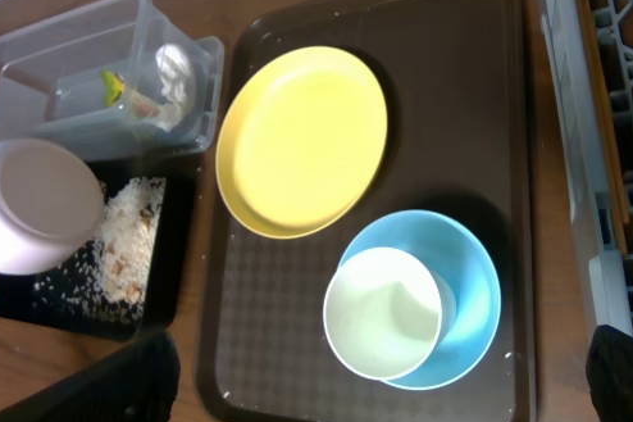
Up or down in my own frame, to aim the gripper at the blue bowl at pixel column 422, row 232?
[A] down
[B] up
A
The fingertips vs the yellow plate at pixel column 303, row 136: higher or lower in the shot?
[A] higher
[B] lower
B
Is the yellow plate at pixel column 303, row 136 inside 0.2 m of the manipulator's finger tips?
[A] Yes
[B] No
B
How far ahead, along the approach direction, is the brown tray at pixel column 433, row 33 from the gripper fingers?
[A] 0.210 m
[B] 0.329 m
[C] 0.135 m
B
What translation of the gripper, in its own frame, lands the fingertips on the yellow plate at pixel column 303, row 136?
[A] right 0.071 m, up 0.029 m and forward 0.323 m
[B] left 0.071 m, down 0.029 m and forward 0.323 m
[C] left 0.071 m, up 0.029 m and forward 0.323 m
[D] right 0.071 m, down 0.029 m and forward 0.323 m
B
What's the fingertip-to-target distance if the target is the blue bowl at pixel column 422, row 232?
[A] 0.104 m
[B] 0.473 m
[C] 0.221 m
C
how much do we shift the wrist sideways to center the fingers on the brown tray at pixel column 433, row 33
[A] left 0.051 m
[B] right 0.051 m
B
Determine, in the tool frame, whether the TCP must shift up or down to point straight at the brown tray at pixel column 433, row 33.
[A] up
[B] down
A
